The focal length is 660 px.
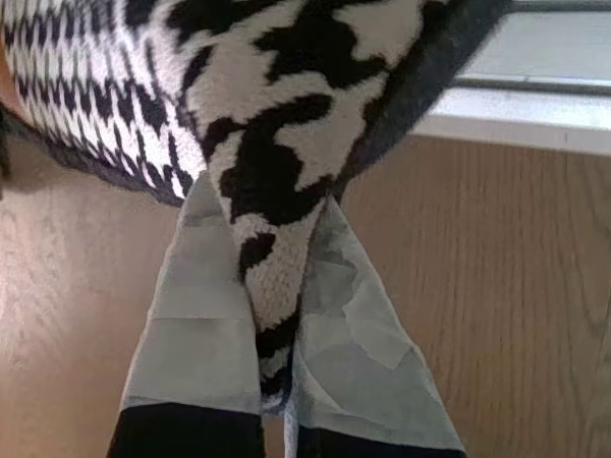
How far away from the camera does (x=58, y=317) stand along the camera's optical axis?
0.721 m

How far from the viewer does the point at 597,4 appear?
0.339 meters

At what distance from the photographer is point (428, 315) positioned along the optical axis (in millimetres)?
494

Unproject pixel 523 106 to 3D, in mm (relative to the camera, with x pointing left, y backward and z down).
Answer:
(-113, -368, -65)

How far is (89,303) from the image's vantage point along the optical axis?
687mm

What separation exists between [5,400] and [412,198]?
0.640 m

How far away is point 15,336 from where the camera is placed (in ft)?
2.540

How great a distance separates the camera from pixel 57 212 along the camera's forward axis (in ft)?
2.245

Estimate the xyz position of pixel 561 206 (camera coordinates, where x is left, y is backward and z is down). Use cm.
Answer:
(-15.4, -43.3, -1.4)

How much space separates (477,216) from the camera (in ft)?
1.513

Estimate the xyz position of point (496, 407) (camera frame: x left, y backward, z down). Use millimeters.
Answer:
(-129, -483, 124)

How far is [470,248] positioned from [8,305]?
1.878ft

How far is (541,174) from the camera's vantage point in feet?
1.428

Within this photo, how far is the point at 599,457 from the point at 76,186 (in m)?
0.509

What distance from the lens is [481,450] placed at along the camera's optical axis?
1.628ft
